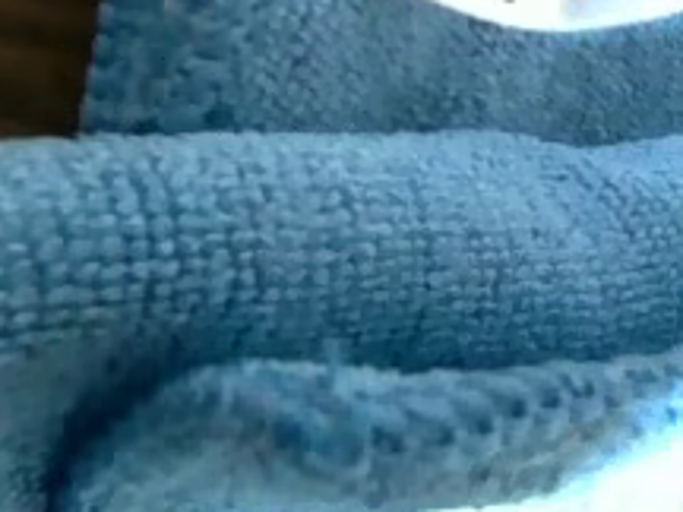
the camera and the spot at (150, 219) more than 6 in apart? No.
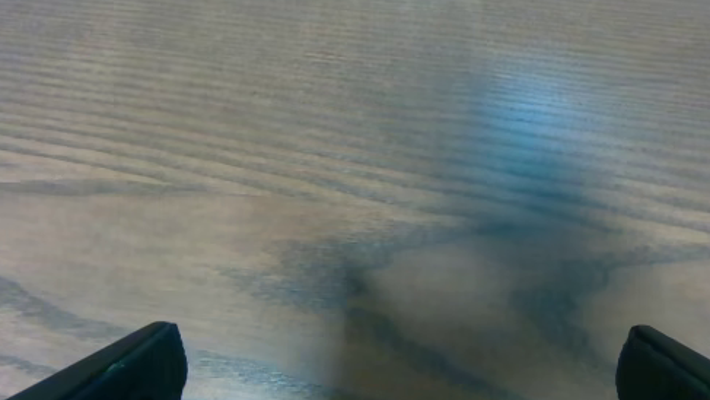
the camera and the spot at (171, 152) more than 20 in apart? No.
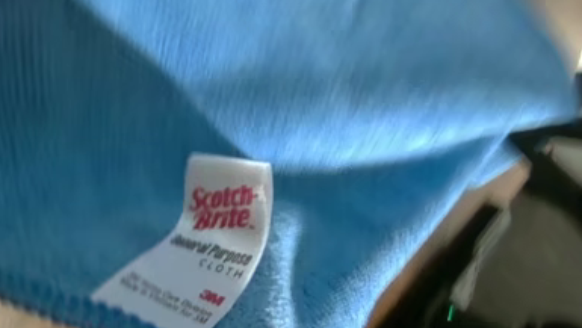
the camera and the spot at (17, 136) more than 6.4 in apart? No.
